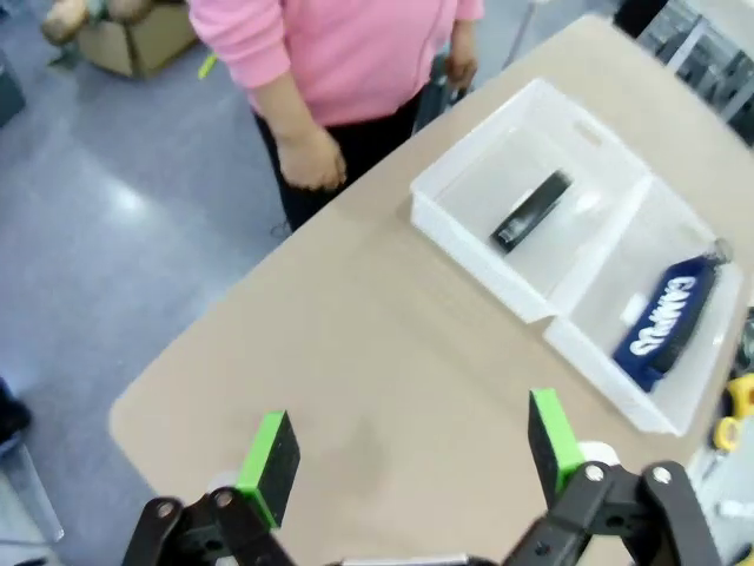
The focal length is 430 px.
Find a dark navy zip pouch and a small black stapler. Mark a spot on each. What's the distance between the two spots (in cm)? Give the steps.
Dark navy zip pouch: pixel (662, 320), depth ≈ 47.5 cm
Small black stapler: pixel (530, 212), depth ≈ 49.3 cm
Offset across the image ≈ 23.1 cm
Depth offset = 49.3 - 47.5 = 1.8 cm
Distance = √(offset across the image² + depth offset²) = √(23.1² + 1.8²) = 23.2 cm
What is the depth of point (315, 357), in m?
0.452
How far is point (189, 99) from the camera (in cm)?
169.6
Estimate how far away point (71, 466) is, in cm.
111.7
